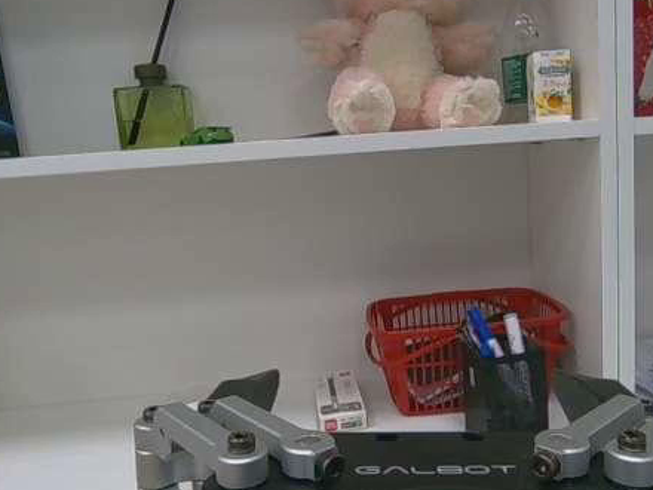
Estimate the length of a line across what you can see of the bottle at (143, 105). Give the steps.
Actual size ≈ 9.7 cm
Edges: (114, 108), (190, 102)
Size in the image = sqrt((190 - 114)^2 + (108 - 102)^2) = 76 px
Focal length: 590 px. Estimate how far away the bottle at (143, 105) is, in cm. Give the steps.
Distance = focal length * actual size / size in the image = 590 * 9.7 / 76 = 75.3 cm
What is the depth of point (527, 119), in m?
0.704
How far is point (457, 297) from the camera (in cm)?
86.7
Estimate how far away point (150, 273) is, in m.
0.830
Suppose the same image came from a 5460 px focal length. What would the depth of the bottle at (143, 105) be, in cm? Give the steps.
Distance = focal length * actual size / size in the image = 5460 * 9.7 / 76 = 696.9 cm
